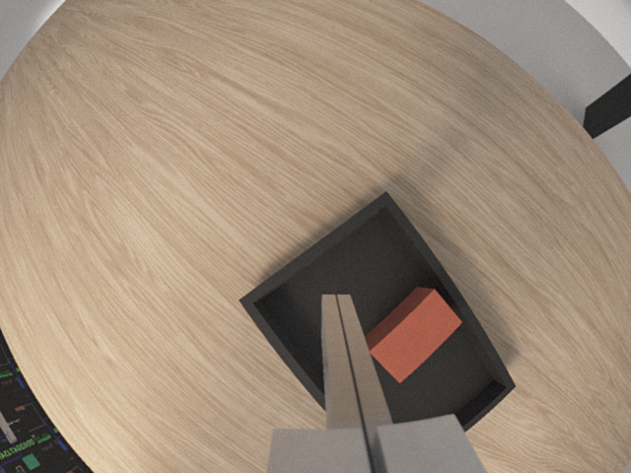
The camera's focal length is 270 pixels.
gripper move to the block at pixel (411, 332) (L/R, U/D, F/B) - right by 5.5 centimetres, down by 3.7 centimetres and forward by 4.3 centimetres
forward gap from the fingertips along the approach axis to the tray at pixel (376, 291) - 8.7 centimetres
the surface at (201, 184) vertical offset from gripper line, gripper frame - up by 6.0 centimetres
